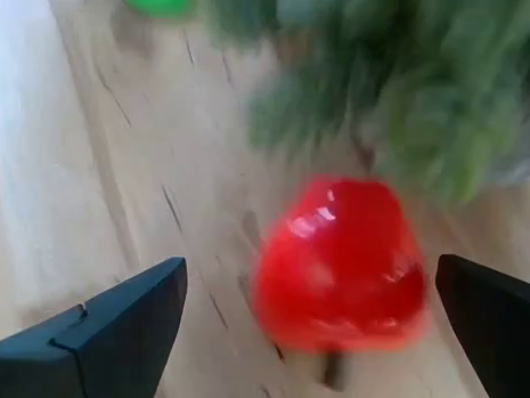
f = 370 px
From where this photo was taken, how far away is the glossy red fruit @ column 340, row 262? 98 mm
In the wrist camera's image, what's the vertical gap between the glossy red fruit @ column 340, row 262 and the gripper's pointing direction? Up: 7 mm
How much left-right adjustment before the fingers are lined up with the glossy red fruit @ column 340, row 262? Right: 4 mm
